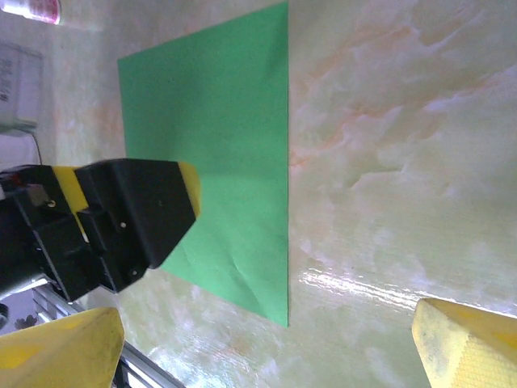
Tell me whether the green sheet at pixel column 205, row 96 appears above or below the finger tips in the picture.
above
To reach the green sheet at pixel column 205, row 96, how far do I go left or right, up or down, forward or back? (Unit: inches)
1.6 left, 1.6 up, 6.4 forward
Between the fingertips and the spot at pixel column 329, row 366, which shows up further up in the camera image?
the fingertips
